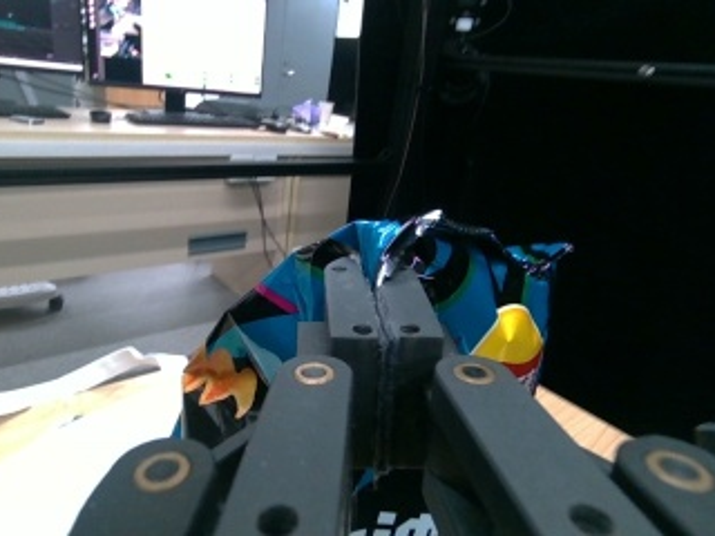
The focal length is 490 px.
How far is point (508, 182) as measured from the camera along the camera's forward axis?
147.9 cm

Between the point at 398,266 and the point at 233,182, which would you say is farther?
the point at 233,182

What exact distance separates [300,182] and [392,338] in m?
1.67

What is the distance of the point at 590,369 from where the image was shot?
54.17 inches

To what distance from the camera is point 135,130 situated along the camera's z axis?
1.32 meters

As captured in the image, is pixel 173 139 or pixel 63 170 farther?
pixel 173 139

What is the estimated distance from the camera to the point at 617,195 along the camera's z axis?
1249 mm

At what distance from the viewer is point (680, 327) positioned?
119.2 centimetres

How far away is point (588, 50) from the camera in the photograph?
1233 millimetres

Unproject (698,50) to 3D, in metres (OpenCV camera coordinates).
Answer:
(0.707, -0.455, 1.072)

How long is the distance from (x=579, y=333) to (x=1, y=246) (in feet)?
5.14

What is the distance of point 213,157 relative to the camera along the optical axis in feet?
4.42

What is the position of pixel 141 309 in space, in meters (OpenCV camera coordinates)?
(-0.830, 0.159, 1.797)

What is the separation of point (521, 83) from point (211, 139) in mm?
889

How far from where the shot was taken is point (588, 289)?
134.7cm

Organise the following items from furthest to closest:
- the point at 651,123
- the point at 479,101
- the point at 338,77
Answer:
the point at 338,77, the point at 479,101, the point at 651,123

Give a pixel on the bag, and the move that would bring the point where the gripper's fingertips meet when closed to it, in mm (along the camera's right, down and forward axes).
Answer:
(468, 295), offset (29, 0, 14)

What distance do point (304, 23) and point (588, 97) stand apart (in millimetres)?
3383
